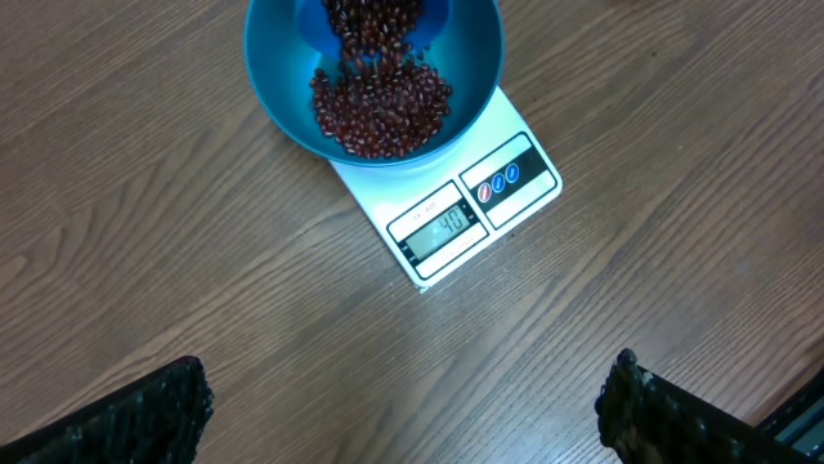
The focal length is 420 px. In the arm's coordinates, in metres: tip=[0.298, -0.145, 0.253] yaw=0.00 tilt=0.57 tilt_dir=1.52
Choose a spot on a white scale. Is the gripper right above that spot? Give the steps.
White scale: pixel (444, 204)
Going straight down, the gripper lands at: (401, 307)
Error right in the image ≈ 0.034 m
Error up in the image ≈ 0.086 m
Image right, in the arm's axes = (cos(yaw), sin(yaw)) = (cos(0.00), sin(0.00)) = (1.000, 0.000)
Image up, in the arm's axes = (-sin(yaw), cos(yaw)) = (0.000, 1.000)
Move = error right × image right + error up × image up = 0.034 × (1.000, 0.000) + 0.086 × (0.000, 1.000) = (0.034, 0.086) m
Goal = tip + move = (0.298, -0.145) + (0.034, 0.086) = (0.332, -0.059) m
Length of the move = √(0.034² + 0.086²) = 0.092 m
Lined up (within 0.02 m)? 0.092 ≥ 0.02, so no
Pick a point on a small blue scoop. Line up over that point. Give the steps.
Small blue scoop: pixel (313, 18)
Going straight down, the gripper lands at: (401, 307)
Error right in the image ≈ -0.072 m
Error up in the image ≈ 0.223 m
Image right, in the arm's axes = (cos(yaw), sin(yaw)) = (cos(0.00), sin(0.00)) = (1.000, 0.000)
Image up, in the arm's axes = (-sin(yaw), cos(yaw)) = (0.000, 1.000)
Move = error right × image right + error up × image up = -0.072 × (1.000, 0.000) + 0.223 × (0.000, 1.000) = (-0.072, 0.223) m
Goal = tip + move = (0.298, -0.145) + (-0.072, 0.223) = (0.226, 0.078) m
Length of the move = √((-0.072)² + 0.223²) = 0.234 m
Lined up already (within 0.02 m)? 0.234 ≥ 0.02, so no
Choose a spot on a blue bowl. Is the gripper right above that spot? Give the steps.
Blue bowl: pixel (465, 56)
Going straight down, the gripper lands at: (401, 307)
Error right in the image ≈ 0.046 m
Error up in the image ≈ 0.196 m
Image right, in the arm's axes = (cos(yaw), sin(yaw)) = (cos(0.00), sin(0.00)) = (1.000, 0.000)
Image up, in the arm's axes = (-sin(yaw), cos(yaw)) = (0.000, 1.000)
Move = error right × image right + error up × image up = 0.046 × (1.000, 0.000) + 0.196 × (0.000, 1.000) = (0.046, 0.196) m
Goal = tip + move = (0.298, -0.145) + (0.046, 0.196) = (0.344, 0.051) m
Length of the move = √(0.046² + 0.196²) = 0.201 m
Lined up (within 0.02 m)? 0.201 ≥ 0.02, so no
